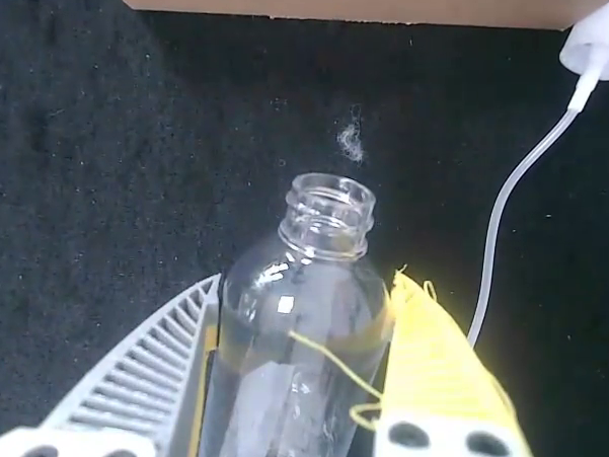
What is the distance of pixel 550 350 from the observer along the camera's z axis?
0.17 meters

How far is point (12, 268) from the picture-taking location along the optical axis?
0.19 meters

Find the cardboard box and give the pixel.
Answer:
(340, 2)

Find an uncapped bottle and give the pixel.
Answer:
(301,330)

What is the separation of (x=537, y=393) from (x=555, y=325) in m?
0.03

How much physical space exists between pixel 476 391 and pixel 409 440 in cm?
1.9

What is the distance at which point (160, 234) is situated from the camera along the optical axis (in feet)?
0.60

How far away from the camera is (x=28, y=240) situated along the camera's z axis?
0.616 ft

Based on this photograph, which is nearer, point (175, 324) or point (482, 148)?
point (175, 324)

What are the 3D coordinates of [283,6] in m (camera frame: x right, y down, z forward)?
(-0.008, -0.083, 0.173)

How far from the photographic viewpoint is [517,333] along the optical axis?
17.5cm

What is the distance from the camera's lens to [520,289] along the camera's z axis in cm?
17.5

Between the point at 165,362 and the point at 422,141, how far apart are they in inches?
5.03

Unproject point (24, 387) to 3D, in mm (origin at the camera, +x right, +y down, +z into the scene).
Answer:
(-114, 65, 186)

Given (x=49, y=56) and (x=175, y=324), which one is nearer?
(x=175, y=324)

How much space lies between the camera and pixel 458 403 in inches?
3.40

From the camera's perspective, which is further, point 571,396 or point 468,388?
point 571,396

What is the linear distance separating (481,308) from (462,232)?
3.0cm

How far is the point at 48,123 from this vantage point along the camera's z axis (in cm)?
18.8
